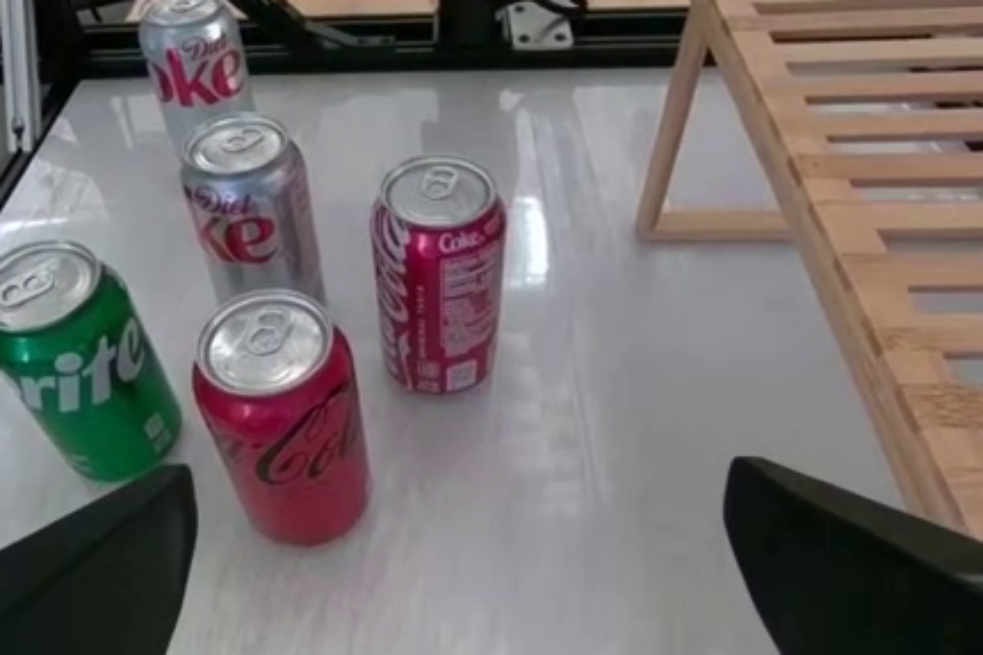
To come in line with the gripper, should the red Coca-Cola can @ (277, 402) be moved right or left in this photo?
=> right
Going by the photo, to move the green can @ (60, 332) to where the red Coca-Cola can @ (277, 402) is, would you go right or left?
=> right
Which direction in the image, down or up, should the green can @ (60, 332) be moved toward the silver can @ (247, 188)?
=> up
Right or left — which way should the gripper go to line up with the silver can @ (247, 188)?
=> left
To land on the silver can @ (247, 188), should the red Coca-Cola can @ (277, 402) move up or down on screen?
=> up
Is 20cm of forward travel enough to carry the fingertips beyond the point where they line up with the red Coca-Cola can @ (277, 402)? Answer yes or no.
=> Yes
